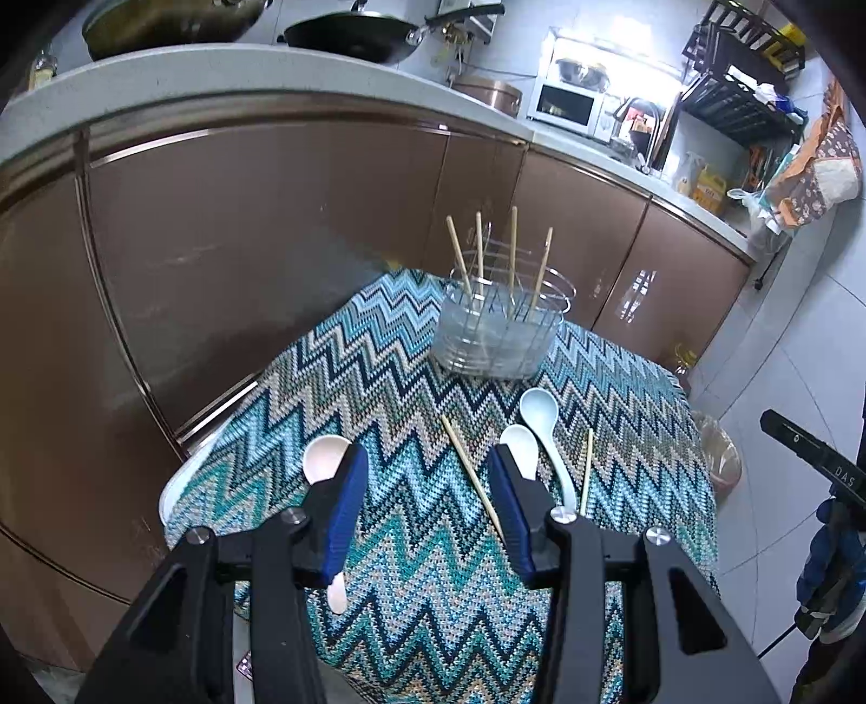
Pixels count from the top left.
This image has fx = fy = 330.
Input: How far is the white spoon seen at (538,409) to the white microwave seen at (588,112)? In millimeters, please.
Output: 1535
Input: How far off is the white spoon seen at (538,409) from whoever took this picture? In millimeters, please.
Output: 370
